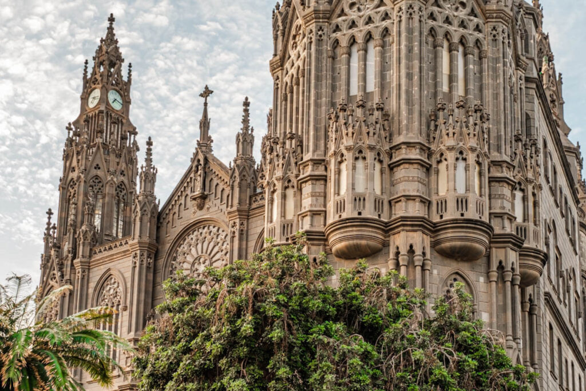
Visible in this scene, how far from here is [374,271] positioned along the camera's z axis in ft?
112

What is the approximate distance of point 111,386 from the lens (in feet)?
109

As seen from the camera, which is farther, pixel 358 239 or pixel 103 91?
pixel 103 91

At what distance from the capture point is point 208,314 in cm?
3181

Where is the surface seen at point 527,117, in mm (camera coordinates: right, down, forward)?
(9725, -3230, 46500)

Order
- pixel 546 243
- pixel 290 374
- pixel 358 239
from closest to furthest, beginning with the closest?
1. pixel 290 374
2. pixel 358 239
3. pixel 546 243

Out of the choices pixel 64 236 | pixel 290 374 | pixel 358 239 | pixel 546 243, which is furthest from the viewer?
pixel 64 236

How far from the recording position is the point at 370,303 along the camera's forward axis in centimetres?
3272

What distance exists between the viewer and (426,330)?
32.3 m

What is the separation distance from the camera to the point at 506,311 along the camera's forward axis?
38.3 metres

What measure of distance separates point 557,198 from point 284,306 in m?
24.1

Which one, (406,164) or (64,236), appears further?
(64,236)

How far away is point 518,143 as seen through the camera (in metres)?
42.3

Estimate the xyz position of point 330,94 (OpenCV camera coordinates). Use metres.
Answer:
(1.39, -3.75, 41.47)

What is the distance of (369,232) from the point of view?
38000mm

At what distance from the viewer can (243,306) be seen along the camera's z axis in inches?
1222

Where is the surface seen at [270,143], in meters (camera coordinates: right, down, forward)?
(-0.86, -1.97, 42.78)

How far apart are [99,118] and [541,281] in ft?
98.3

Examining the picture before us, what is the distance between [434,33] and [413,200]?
6.88 m

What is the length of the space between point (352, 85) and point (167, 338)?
1312 centimetres

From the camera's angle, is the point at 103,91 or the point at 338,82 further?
the point at 103,91

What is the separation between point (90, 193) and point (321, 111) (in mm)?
23517

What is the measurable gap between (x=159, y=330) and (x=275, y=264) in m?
4.18
